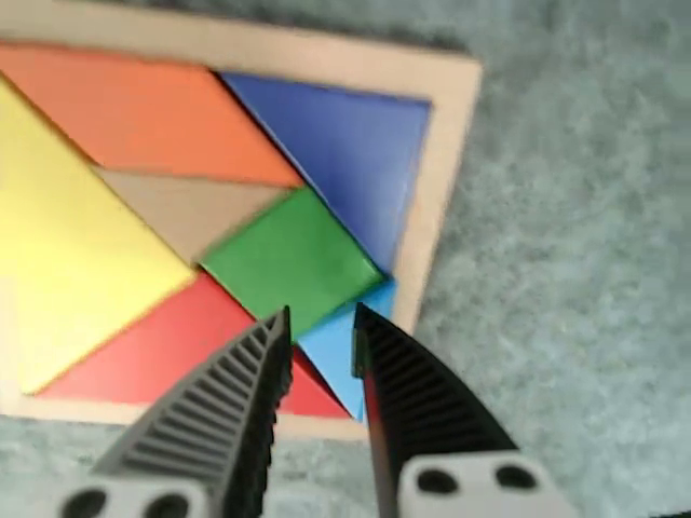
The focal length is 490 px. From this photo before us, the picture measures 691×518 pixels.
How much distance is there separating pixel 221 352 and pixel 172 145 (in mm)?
48

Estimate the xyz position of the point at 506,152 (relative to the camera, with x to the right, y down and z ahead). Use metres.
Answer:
(0.042, -0.025, 0.121)

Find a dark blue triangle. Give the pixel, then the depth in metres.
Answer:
[346, 151], 0.114 metres

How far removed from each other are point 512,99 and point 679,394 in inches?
4.87

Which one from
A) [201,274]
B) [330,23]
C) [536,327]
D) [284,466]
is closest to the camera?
[330,23]

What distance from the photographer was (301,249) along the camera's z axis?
4.88 inches

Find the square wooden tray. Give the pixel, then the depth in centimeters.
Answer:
[454,162], 11.6 centimeters

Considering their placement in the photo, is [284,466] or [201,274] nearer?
[201,274]

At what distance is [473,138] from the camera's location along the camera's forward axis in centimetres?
11.8

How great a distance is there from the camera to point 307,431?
0.155m

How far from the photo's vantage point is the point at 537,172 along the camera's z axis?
0.124 m

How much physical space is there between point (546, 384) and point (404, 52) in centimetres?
11.6

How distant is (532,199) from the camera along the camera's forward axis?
0.421 ft

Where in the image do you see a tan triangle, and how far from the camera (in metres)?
[189, 206], 0.117 metres

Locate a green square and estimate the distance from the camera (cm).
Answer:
[293, 260], 12.5 cm

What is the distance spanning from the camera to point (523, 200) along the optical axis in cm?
12.8

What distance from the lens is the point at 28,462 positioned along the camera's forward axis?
171 mm

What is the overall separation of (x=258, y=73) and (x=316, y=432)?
0.108 metres

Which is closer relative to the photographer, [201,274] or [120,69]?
[120,69]

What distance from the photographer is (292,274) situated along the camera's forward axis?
0.127 metres

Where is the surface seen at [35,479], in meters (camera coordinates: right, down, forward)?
(-0.107, 0.081, 0.175)

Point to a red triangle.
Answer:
(163,345)

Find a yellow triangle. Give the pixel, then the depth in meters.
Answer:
(76, 248), 0.121 meters
